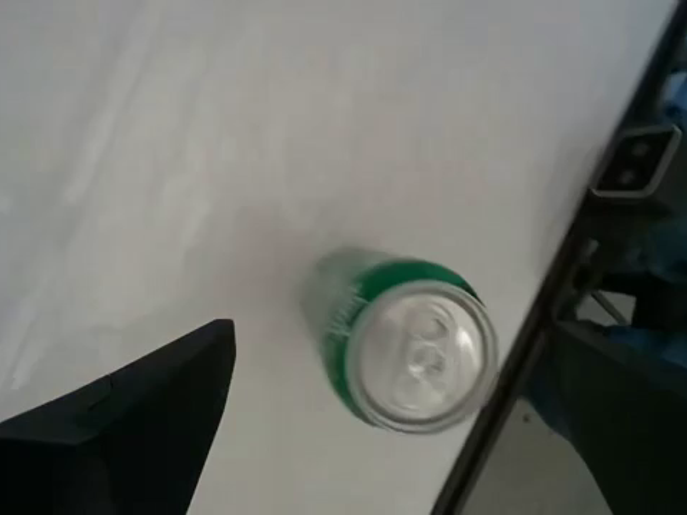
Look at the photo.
The picture puts the point at x=541, y=283 at a depth of 309 mm.
The picture puts the point at x=463, y=56 at a depth of 286 mm.
The picture puts the point at x=414, y=140 at a depth of 284 mm.
